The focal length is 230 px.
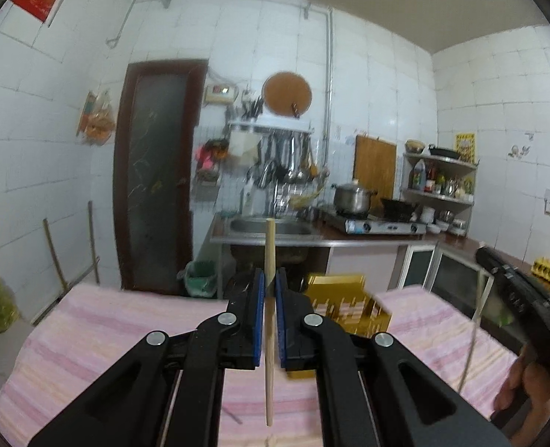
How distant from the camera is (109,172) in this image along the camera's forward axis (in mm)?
1350

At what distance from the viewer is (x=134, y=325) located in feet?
1.206

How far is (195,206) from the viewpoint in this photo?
1.542 meters

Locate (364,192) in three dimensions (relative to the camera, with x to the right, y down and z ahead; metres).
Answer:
(0.546, -0.186, 1.316)

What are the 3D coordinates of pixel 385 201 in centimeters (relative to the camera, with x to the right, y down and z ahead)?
(79.5, -15.6, 150.2)

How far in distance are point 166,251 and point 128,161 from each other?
29.40 inches

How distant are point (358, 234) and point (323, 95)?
3.530ft

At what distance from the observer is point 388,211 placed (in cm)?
150.1

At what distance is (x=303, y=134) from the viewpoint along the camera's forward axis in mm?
1519

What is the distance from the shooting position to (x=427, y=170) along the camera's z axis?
65.34 inches

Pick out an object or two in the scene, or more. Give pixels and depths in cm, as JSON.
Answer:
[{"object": "yellow holder", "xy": [343, 302], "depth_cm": 37.3}, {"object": "pink cloth", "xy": [121, 327], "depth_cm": 34.9}]

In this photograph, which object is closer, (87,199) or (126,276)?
(87,199)

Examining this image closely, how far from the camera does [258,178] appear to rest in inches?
59.03

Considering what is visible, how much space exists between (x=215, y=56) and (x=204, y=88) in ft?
0.941

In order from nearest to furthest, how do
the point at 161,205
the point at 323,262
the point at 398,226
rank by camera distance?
the point at 323,262
the point at 398,226
the point at 161,205

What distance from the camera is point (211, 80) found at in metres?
1.342

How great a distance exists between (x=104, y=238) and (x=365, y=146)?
2.222 metres

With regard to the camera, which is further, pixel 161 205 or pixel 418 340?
pixel 161 205
